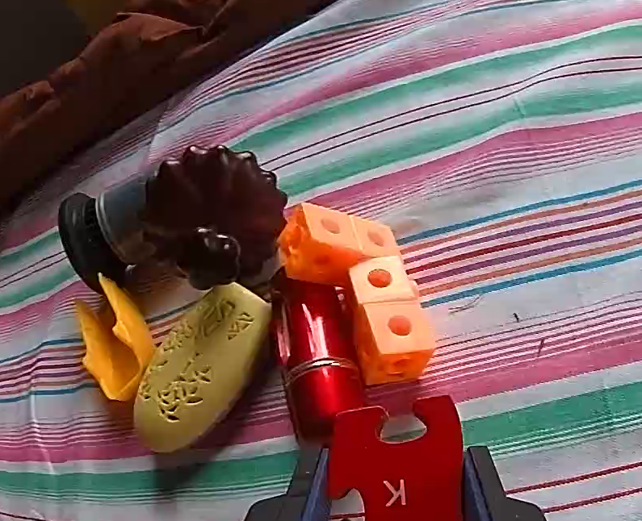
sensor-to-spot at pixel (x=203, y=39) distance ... 338 millimeters
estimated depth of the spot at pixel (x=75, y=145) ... 377 millimeters
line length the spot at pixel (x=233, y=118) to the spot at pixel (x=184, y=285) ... 115 millimeters
